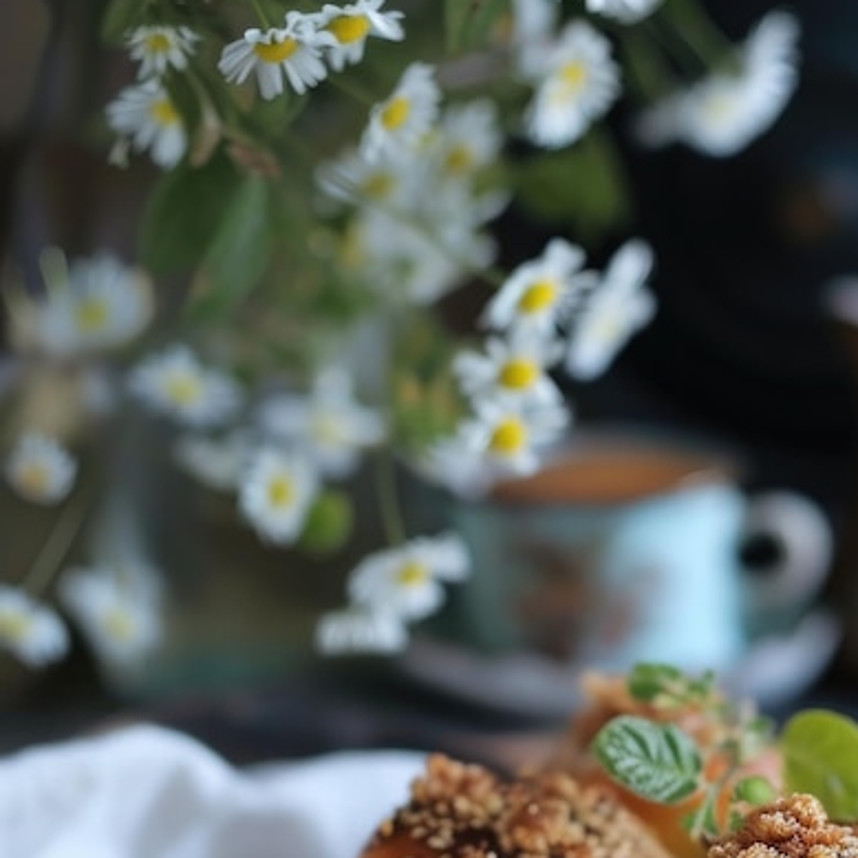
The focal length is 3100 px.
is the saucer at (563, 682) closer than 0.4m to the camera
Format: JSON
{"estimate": false}

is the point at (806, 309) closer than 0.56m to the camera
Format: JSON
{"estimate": false}

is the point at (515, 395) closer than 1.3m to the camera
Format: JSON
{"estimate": true}

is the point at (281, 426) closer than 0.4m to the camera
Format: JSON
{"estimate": false}

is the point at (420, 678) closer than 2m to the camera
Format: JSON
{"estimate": true}

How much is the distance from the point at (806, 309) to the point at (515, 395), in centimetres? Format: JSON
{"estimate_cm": 39.7}

